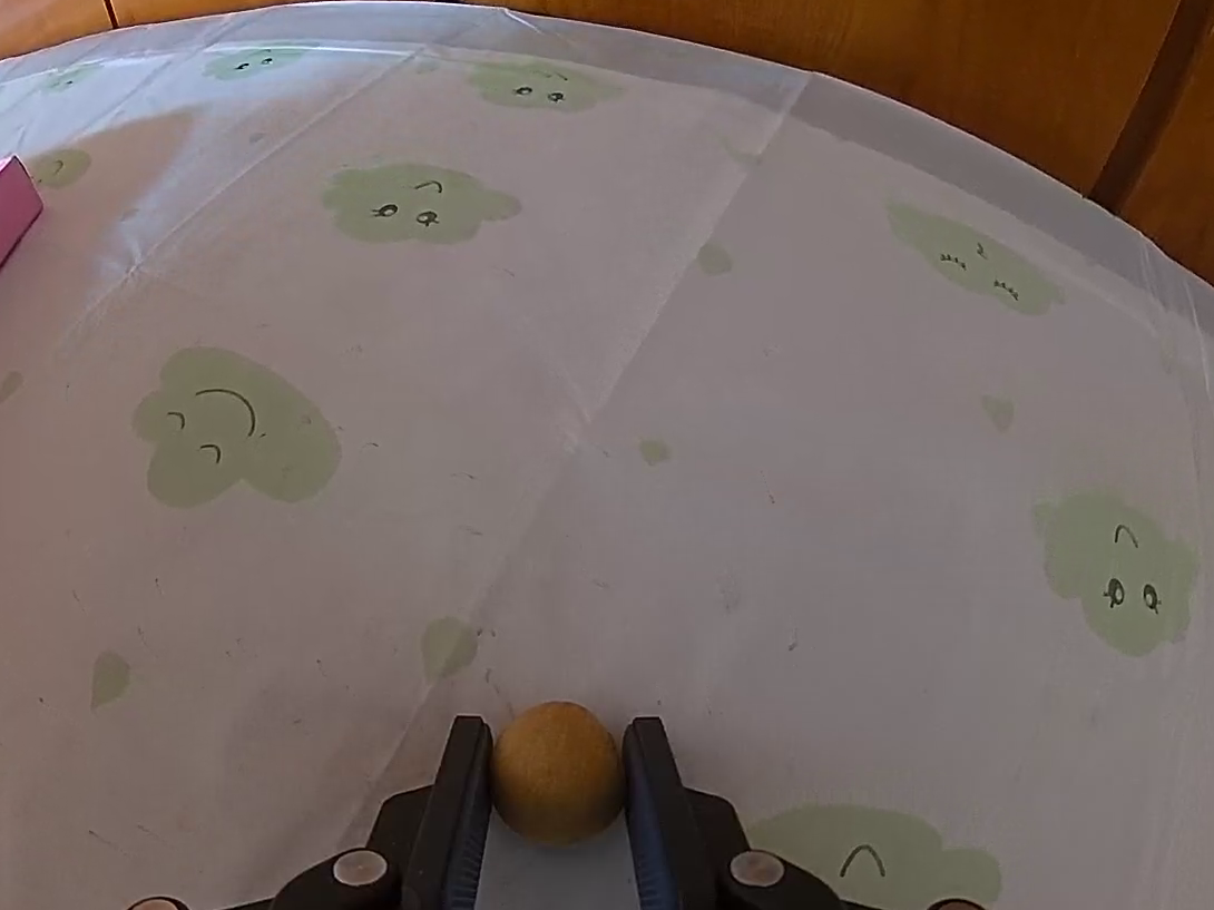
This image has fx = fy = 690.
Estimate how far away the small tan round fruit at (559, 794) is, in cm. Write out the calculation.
True size: about 2.5 cm
Edge pixels: (551, 701), (564, 846)
Apparent size = sqrt((564 - 551)^2 + (846 - 701)^2) = 146 px
Distance = focal length * true size / apparent size = 690 * 2.5 / 146 = 11.8 cm
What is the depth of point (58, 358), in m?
0.170
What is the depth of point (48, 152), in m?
0.243
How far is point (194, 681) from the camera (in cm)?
12.7
